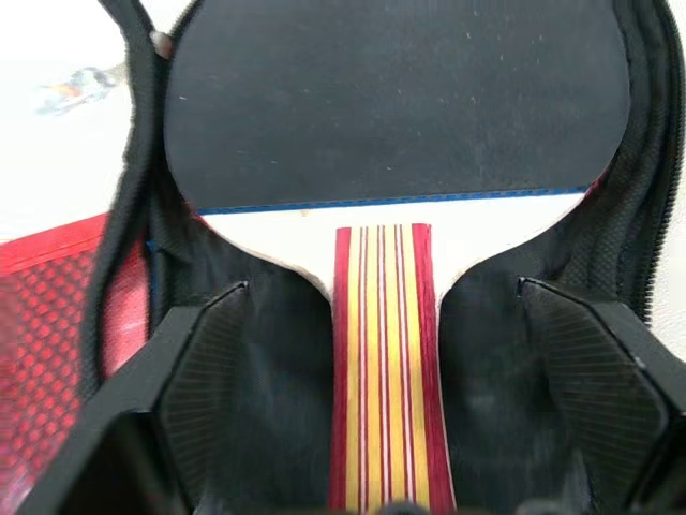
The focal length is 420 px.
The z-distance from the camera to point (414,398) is 0.091m.
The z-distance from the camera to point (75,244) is 0.141m.
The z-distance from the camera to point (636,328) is 0.071m.
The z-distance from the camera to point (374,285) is 0.105m.
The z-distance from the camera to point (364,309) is 0.102m.
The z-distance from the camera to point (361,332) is 0.100m.
